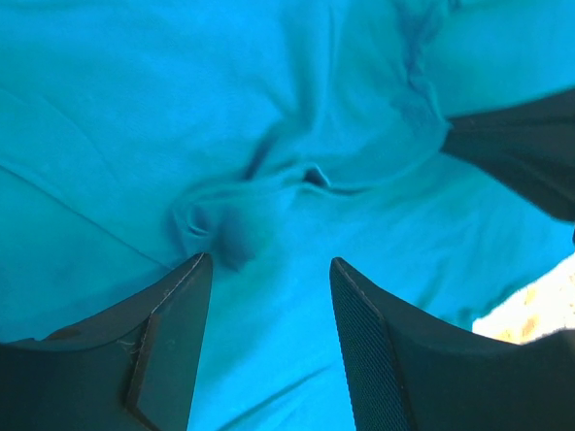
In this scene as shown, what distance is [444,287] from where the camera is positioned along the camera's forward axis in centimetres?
25.5

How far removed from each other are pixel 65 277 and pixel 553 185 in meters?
0.20

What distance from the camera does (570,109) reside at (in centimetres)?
14.6

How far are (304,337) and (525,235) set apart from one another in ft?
0.64

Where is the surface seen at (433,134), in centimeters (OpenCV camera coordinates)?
(7.6, -4.2, 20.1)

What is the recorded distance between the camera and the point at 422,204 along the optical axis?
0.22 meters

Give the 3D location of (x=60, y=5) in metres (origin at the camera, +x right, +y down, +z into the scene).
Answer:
(-0.068, -0.063, 0.110)

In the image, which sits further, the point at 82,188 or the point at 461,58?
the point at 461,58

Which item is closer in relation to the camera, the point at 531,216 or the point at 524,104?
the point at 524,104

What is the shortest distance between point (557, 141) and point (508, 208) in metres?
0.13

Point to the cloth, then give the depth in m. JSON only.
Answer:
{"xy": [269, 272], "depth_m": 0.179}

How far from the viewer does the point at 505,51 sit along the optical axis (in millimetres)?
214

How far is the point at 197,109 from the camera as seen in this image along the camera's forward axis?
0.14 m

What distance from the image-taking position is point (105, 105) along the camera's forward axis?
12.4cm

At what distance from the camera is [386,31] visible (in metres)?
0.17

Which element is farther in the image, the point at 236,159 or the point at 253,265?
the point at 253,265

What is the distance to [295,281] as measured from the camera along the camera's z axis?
0.19m

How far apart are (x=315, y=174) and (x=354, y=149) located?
24 mm
